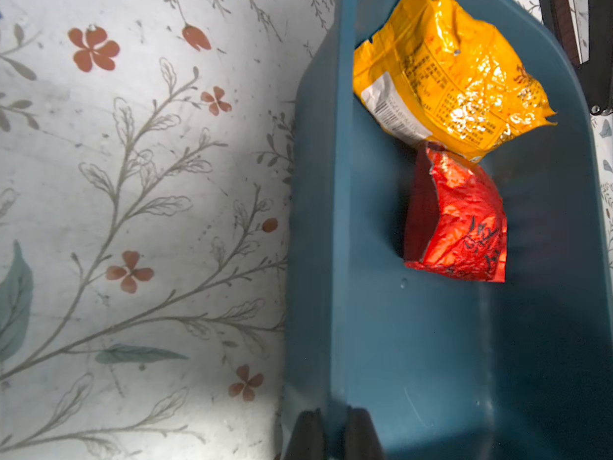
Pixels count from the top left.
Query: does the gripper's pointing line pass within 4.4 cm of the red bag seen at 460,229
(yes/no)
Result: No
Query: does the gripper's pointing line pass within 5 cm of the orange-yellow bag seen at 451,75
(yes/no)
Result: No
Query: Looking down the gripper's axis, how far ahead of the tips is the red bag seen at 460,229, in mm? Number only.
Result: 83
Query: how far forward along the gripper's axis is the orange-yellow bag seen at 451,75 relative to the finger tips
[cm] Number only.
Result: 10.6
